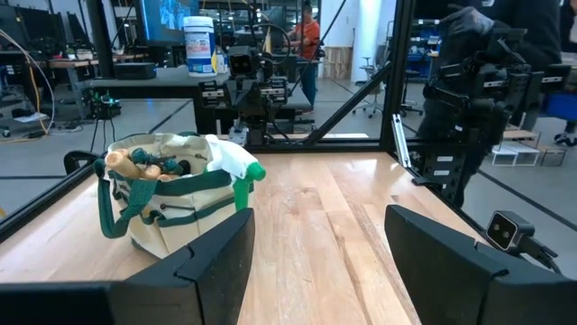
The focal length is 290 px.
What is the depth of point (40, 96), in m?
3.762
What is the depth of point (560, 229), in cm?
195.4
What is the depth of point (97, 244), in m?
0.413
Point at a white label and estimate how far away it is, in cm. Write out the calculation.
Pixel: (196, 39)
Endpoints: (187, 45), (209, 45)
Apparent span = 209 - 187 = 22 px
Actual span ≈ 8.2 cm
Depth = focal length · actual span / apparent span = 290 · 8.2 / 22 = 108.1 cm
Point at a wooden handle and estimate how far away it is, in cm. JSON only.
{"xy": [119, 162], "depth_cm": 29.6}
